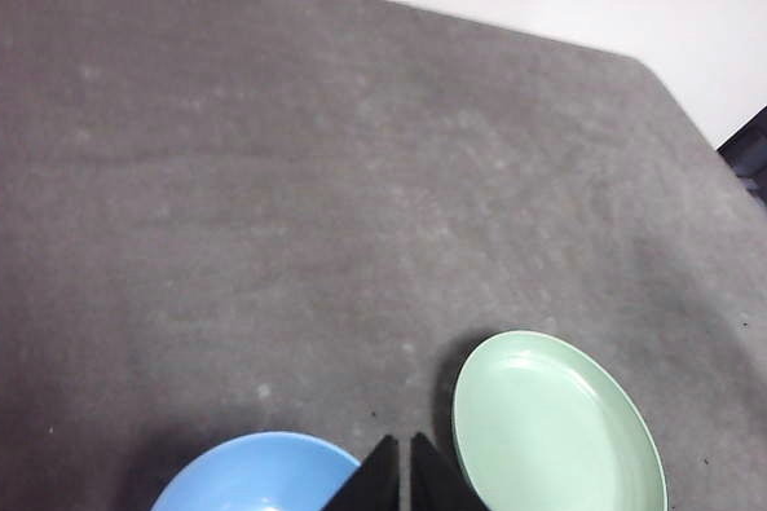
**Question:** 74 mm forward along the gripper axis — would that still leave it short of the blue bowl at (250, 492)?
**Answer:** Yes.

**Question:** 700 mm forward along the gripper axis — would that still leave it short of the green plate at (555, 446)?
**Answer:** No.

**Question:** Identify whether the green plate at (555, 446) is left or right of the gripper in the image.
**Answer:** Right.

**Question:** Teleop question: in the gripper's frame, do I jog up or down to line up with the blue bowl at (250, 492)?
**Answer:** Down.

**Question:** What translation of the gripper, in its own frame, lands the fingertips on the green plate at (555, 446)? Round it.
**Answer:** 12 cm to the right / 20 cm down / 30 cm forward.

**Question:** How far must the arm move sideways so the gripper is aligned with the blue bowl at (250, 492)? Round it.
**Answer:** 9 cm to the left.

